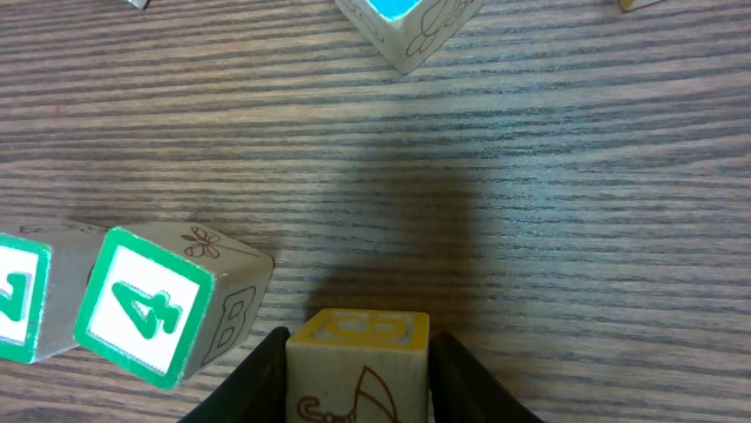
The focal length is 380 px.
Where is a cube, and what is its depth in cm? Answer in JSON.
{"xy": [173, 297], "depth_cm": 8.4}
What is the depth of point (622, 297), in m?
0.096
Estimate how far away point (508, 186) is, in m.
0.102
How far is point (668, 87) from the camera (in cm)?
9.5
